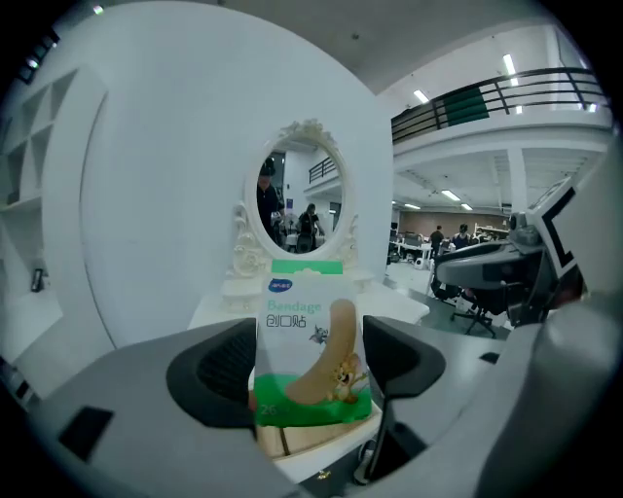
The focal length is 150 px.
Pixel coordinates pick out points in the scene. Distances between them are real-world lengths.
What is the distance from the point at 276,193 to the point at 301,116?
1.384ft

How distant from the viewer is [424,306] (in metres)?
0.59

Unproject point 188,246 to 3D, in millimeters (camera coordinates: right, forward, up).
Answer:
(-527, 530, 0)

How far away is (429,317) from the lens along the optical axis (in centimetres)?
180.9

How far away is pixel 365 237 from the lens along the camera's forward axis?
2.944 ft

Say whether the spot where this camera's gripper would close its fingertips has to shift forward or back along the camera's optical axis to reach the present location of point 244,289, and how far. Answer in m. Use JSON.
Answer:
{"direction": "forward", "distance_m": 0.443}

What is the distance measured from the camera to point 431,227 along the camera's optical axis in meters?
5.17

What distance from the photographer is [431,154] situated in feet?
6.88

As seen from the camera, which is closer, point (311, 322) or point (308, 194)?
point (311, 322)

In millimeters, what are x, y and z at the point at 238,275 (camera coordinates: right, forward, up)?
(-320, 615, -131)

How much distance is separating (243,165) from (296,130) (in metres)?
0.29

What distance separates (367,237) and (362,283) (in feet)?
1.00

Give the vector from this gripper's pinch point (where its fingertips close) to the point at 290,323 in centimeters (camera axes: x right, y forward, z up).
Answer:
(-2.0, -3.1, 0.9)

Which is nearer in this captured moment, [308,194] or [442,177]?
[308,194]

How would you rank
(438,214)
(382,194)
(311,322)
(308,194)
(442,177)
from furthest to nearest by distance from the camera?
(438,214) > (442,177) > (382,194) > (308,194) > (311,322)

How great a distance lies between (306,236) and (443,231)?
22.309 ft

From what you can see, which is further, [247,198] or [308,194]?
[308,194]

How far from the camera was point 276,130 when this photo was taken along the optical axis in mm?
567

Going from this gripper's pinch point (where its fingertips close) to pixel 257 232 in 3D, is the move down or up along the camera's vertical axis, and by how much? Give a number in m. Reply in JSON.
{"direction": "up", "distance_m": 0.112}

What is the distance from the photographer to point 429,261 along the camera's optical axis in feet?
15.73

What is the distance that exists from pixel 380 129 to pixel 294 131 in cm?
69.9

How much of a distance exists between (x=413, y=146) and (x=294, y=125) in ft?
10.27

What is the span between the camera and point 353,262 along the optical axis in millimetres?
851

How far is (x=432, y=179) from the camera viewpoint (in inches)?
128.91

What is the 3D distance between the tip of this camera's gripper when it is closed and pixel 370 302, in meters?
0.65

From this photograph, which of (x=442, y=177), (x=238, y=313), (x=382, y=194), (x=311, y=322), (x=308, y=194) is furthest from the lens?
(x=442, y=177)

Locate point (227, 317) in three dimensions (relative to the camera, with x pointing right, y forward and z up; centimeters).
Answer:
(-32.3, 49.6, -27.6)
